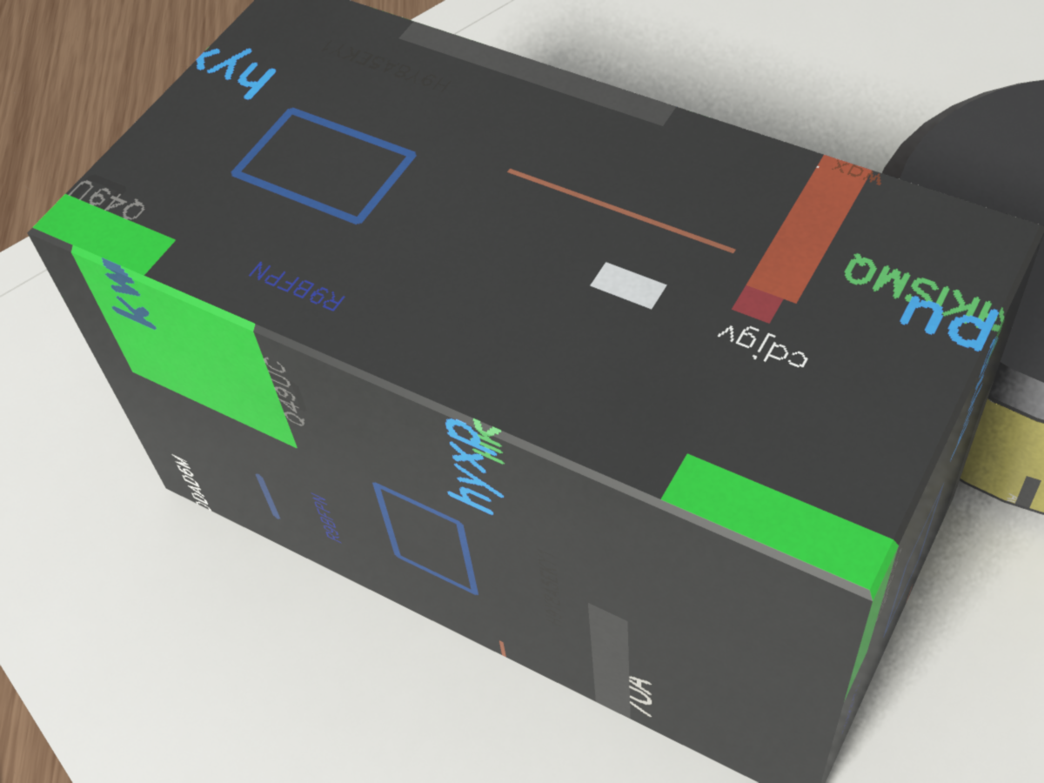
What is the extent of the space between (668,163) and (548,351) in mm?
38

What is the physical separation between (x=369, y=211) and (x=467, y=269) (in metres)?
0.019

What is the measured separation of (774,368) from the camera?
0.602 feet

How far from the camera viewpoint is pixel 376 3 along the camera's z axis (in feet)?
3.594

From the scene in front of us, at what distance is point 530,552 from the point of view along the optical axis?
0.204 meters

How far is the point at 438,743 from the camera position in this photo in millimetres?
236

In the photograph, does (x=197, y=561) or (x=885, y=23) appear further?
(x=885, y=23)

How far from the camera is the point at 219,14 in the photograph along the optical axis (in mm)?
1102

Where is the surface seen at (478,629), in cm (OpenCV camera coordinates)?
(-0.8, 4.1, 24.0)

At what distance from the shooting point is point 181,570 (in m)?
0.259

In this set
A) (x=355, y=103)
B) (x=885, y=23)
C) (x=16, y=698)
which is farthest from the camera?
(x=16, y=698)

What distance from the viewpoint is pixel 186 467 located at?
0.253 meters

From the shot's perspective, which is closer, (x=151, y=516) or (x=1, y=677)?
(x=151, y=516)

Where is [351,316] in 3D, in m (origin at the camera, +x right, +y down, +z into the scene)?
(-0.024, -0.010, 0.194)

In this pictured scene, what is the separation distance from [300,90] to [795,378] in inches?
3.68

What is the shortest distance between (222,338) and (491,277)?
41mm

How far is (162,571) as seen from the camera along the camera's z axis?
0.259 m

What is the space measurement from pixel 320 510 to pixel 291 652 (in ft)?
0.099

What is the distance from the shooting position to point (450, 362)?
188 millimetres

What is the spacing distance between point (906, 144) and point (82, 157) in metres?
0.862

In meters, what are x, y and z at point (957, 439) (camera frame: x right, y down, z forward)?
(0.061, 0.007, 0.196)

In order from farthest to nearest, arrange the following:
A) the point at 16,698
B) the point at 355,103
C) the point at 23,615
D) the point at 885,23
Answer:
the point at 16,698 → the point at 885,23 → the point at 23,615 → the point at 355,103
